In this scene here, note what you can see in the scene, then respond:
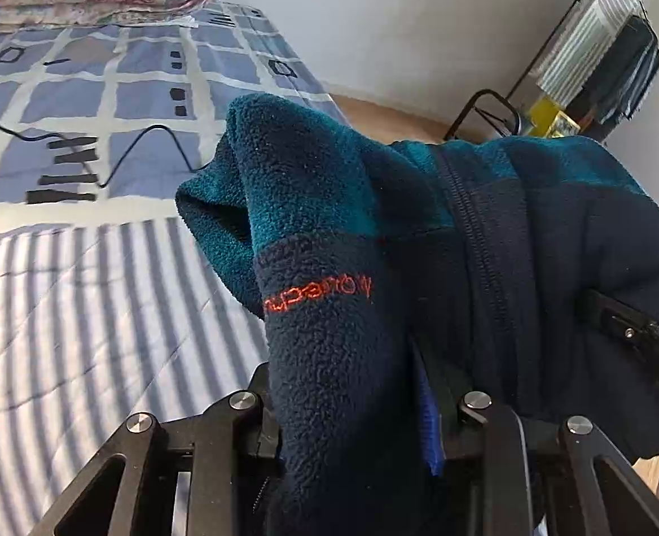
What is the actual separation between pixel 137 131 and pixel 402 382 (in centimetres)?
43.5

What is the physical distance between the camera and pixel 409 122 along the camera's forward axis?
1.662 m

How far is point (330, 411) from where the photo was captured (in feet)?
0.256

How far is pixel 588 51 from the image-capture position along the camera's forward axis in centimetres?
126.7

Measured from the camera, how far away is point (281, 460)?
7.1 centimetres

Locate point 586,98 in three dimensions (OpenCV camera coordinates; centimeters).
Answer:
(167.0, -109.6, 160.6)

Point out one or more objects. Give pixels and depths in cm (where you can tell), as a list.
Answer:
- black cable (75, 144)
- striped bed (47, 330)
- blue checked sheet (143, 87): 43.2 cm

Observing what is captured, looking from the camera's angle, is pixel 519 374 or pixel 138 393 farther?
pixel 138 393

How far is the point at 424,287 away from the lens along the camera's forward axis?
119 millimetres

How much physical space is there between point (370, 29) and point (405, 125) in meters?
0.528

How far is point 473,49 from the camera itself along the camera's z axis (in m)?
1.467

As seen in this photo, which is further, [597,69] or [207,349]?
[597,69]

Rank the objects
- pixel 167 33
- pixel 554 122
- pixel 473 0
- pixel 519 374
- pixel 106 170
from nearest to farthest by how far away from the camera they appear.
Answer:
pixel 519 374 < pixel 106 170 < pixel 167 33 < pixel 473 0 < pixel 554 122

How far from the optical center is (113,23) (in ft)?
1.713

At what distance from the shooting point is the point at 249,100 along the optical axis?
9.9cm

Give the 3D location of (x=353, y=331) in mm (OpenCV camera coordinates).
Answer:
(6, 16, 87)

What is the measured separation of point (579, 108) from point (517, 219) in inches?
98.32
